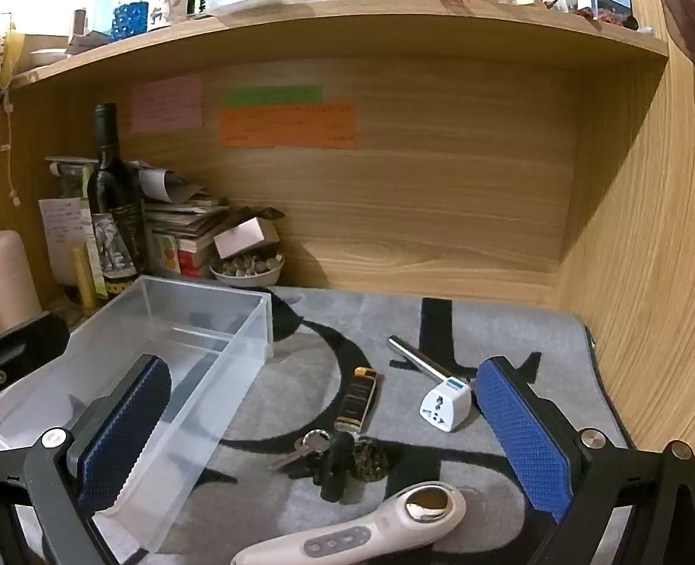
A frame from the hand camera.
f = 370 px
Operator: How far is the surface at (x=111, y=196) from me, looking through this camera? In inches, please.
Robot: 14.7 inches.
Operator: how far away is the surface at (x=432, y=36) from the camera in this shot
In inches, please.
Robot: 11.5 inches.
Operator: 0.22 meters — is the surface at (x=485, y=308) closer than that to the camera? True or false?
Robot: False.
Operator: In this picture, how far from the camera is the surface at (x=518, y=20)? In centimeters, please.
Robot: 20.6 centimeters.
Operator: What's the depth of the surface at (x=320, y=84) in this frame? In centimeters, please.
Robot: 45.1 centimeters.
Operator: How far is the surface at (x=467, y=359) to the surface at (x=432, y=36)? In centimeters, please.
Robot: 34.1 centimeters.
